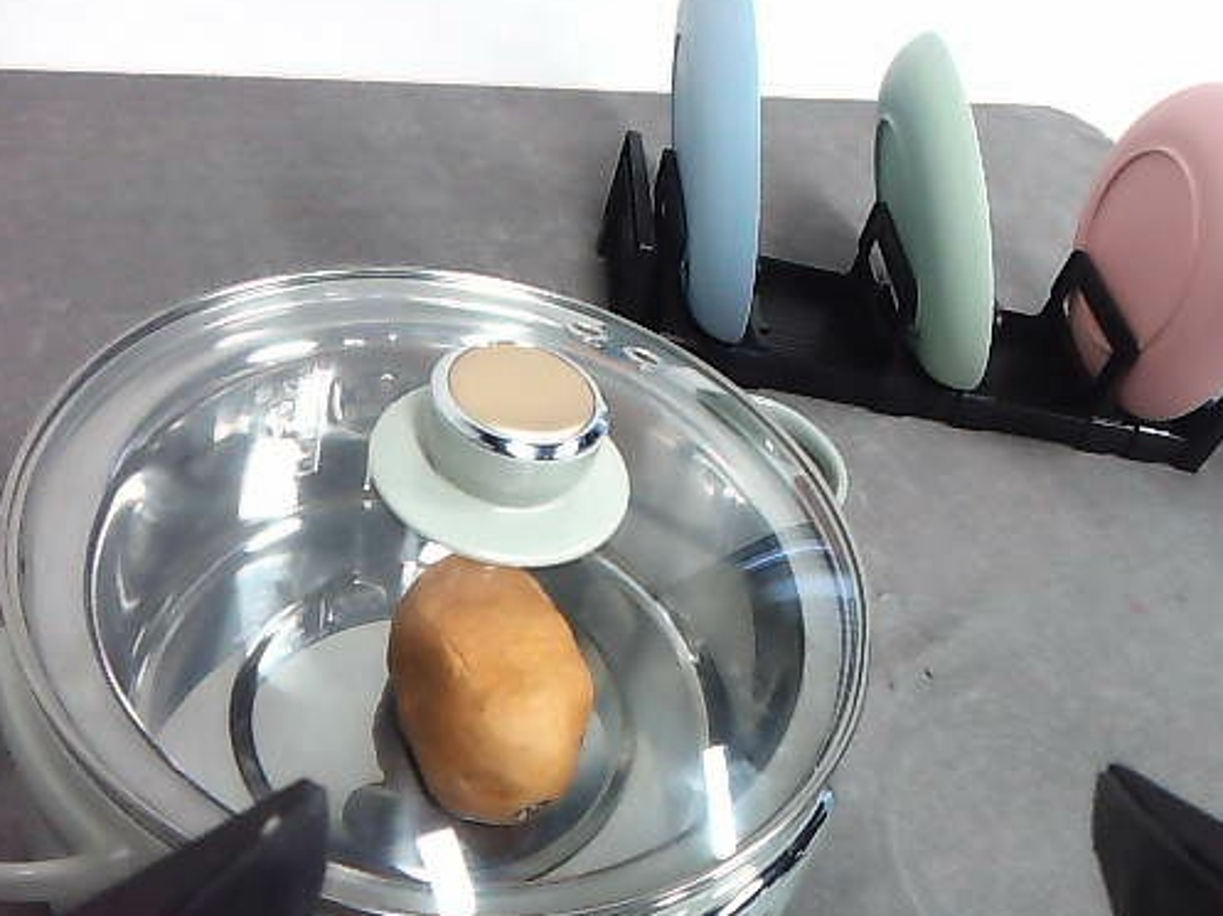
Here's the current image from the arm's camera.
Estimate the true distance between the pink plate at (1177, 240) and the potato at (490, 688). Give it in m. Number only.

0.509

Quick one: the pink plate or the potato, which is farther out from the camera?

pink plate

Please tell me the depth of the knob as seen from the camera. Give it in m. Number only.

0.284

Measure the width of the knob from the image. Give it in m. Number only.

0.067

